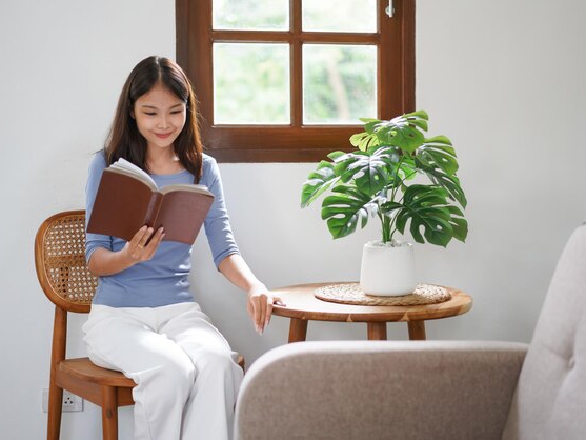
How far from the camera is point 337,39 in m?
2.53

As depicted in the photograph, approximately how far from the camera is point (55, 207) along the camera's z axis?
2409 millimetres

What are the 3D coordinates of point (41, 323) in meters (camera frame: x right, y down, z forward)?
(-0.73, 0.30, 2.43)

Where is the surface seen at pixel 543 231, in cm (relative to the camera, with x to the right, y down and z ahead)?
(78, 3, 259)

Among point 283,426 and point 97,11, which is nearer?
point 283,426

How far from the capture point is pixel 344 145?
2.53 meters

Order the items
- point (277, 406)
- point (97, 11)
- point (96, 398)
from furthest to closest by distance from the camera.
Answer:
point (97, 11) > point (96, 398) > point (277, 406)

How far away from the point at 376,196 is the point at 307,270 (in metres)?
0.47

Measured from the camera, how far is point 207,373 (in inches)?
73.6

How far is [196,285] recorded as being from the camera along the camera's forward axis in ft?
8.13

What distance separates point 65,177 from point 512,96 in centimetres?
136

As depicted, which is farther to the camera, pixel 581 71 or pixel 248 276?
pixel 581 71

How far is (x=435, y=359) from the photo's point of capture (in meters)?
1.46

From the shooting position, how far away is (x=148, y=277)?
2.14 m

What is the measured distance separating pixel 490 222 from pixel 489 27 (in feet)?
1.95

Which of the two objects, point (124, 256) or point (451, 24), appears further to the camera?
point (451, 24)

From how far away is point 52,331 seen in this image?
7.99ft

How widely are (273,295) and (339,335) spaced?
1.68 ft

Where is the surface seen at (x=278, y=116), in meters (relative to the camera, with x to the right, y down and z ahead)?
(-0.04, -0.32, 2.55)

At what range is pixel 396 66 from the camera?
100 inches

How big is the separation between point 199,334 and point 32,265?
68 cm

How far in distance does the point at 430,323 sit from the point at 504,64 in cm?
82

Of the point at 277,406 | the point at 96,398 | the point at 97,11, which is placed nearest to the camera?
the point at 277,406
